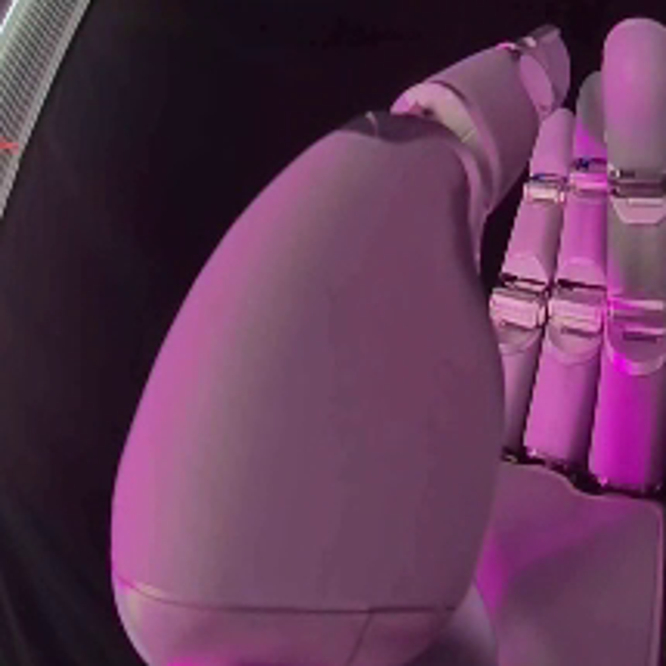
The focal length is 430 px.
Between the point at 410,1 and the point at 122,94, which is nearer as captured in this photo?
the point at 410,1

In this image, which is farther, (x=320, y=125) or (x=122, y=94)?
(x=122, y=94)

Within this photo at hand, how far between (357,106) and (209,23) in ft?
1.55

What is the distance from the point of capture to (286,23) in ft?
2.41

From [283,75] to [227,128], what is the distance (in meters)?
0.14

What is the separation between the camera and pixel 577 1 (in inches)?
19.40

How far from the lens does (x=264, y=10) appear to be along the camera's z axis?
76.7cm

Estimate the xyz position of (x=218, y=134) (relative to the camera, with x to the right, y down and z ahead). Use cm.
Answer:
(-23.5, -29.7, 77.7)

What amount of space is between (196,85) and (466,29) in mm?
578

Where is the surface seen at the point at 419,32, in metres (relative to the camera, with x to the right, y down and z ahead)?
(0.132, -0.399, 0.606)

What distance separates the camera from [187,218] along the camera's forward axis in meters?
0.79

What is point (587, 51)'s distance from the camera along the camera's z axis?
1.590ft

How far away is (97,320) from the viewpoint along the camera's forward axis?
89.4cm

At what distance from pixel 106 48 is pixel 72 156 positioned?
10.82 inches

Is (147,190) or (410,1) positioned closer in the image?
(410,1)

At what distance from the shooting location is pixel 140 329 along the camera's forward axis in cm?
82.8

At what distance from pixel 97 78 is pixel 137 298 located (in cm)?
60.1

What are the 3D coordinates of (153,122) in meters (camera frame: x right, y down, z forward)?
(-0.428, -0.357, 0.878)

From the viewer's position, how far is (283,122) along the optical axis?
706 millimetres

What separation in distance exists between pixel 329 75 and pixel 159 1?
2.158 feet

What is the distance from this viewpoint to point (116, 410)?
85.4cm
